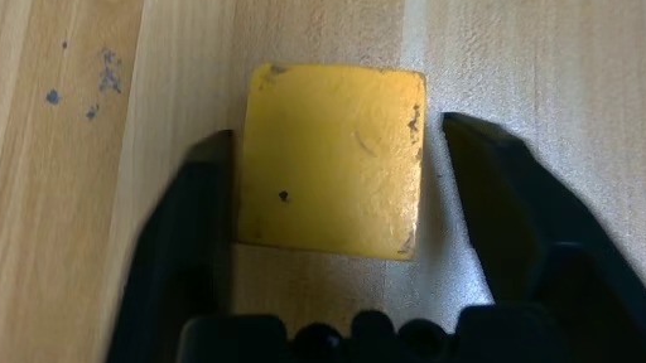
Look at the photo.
The estimated width of the yellow block is 0.04 meters.
Seen from the camera, the yellow block lies at a depth of 0.11 meters.
